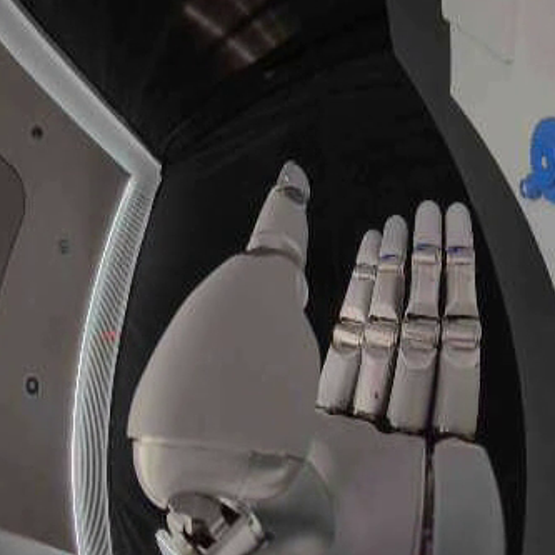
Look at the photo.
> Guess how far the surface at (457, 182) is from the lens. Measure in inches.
about 22.8 in
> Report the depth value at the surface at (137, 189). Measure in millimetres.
about 1492 mm
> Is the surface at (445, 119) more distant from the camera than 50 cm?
nope
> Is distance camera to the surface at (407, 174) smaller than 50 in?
yep
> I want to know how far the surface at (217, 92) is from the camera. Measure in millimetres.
about 1209 mm
